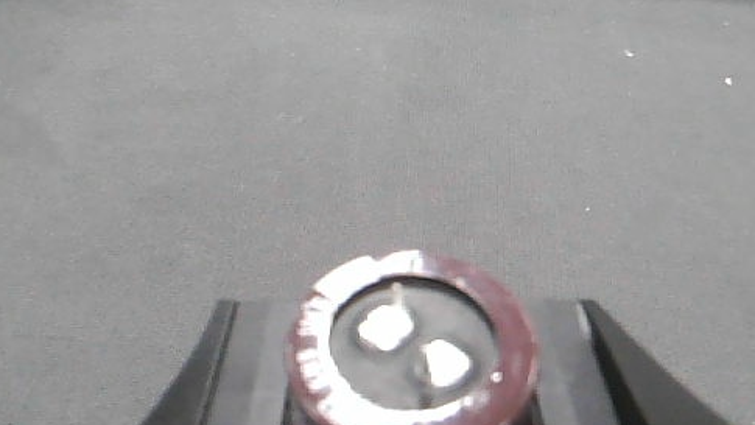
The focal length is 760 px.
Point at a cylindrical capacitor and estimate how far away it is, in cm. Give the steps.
Position in the image: (411, 351)
Edge pixels: (291, 398), (531, 398)
Size in pixels = 531 - 291 = 240 px
True size: about 2.7 cm
Distance from the camera = focal length * true size / size in pixels = 760 * 2.7 / 240 = 8.6 cm
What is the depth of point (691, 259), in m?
0.540
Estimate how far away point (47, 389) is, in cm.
44.1
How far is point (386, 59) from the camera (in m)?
0.723
